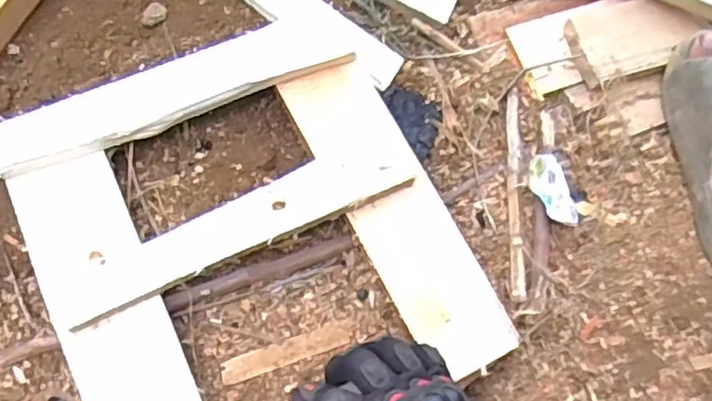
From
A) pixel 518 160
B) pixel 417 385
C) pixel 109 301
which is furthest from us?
pixel 518 160

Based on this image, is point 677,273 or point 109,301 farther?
point 677,273

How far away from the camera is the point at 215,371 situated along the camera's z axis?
0.57m

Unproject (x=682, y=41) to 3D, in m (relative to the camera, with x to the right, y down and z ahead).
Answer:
(0.377, -0.183, 0.725)

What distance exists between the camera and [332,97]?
2.080 ft

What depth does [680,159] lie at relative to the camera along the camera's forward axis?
68.8 cm

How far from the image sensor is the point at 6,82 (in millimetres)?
616

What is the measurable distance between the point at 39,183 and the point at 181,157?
0.424 ft

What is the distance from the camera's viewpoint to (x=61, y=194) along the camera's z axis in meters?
0.56

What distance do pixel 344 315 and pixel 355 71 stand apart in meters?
0.25

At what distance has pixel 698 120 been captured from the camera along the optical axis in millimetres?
665

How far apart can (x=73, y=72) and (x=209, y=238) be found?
0.24 metres

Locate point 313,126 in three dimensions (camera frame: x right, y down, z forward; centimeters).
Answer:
(-4.2, -7.2, 61.9)

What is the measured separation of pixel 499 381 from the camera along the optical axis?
1.855ft

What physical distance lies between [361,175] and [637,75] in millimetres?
371

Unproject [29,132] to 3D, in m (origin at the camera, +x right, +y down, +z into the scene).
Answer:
(-0.300, -0.062, 0.578)

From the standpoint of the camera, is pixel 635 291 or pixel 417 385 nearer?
pixel 417 385

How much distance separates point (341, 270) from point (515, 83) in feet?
0.98

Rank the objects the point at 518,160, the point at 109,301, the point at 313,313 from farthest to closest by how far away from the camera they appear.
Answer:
the point at 518,160 → the point at 313,313 → the point at 109,301

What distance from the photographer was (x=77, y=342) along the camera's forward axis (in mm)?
529

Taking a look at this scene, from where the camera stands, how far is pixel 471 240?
0.65 meters

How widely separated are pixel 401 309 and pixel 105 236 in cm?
27.3

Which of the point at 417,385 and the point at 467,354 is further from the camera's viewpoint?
the point at 467,354
